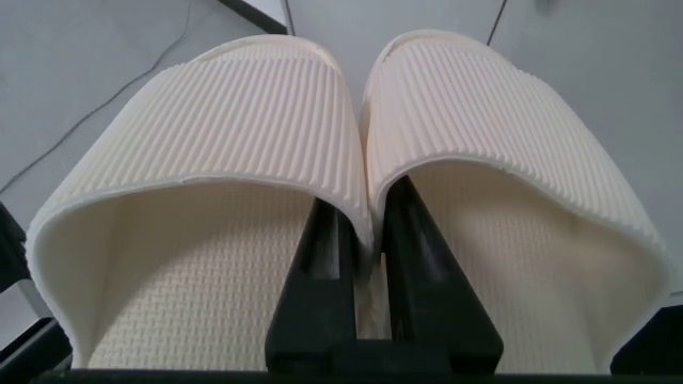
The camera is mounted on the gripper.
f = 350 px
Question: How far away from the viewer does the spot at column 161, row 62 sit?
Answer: 108.3 cm.

